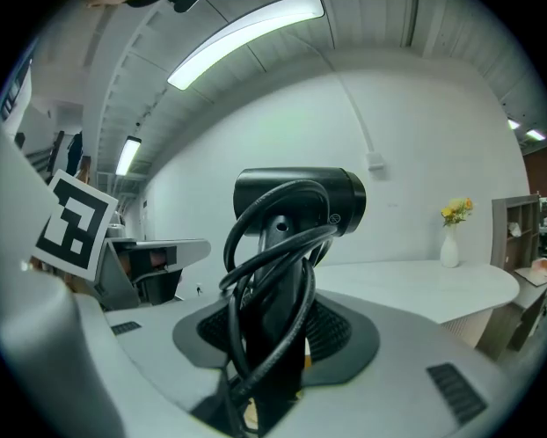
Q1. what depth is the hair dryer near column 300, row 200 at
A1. 105 mm.

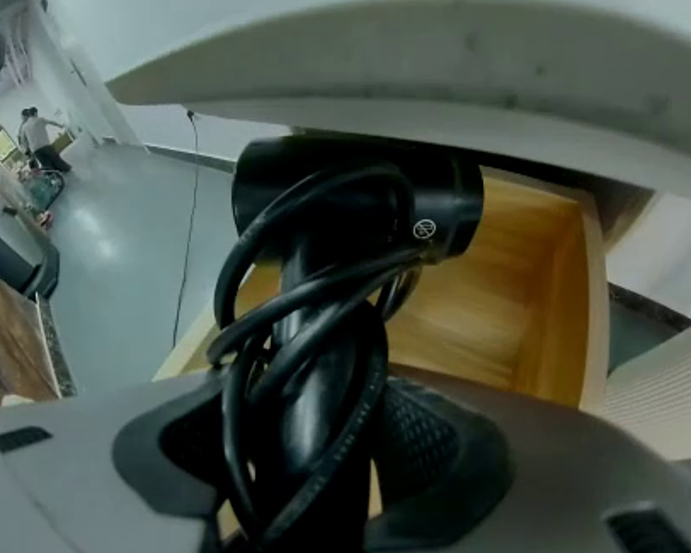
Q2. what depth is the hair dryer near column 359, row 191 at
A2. 102 mm.

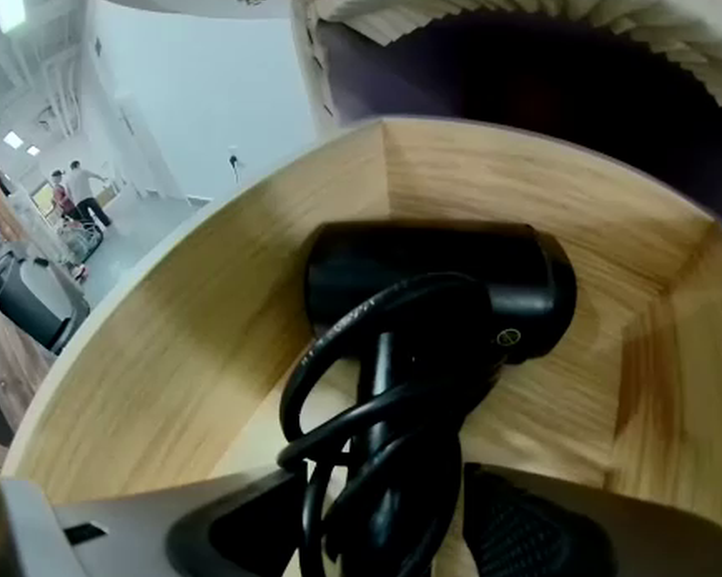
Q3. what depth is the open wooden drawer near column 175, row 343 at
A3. 85 mm.

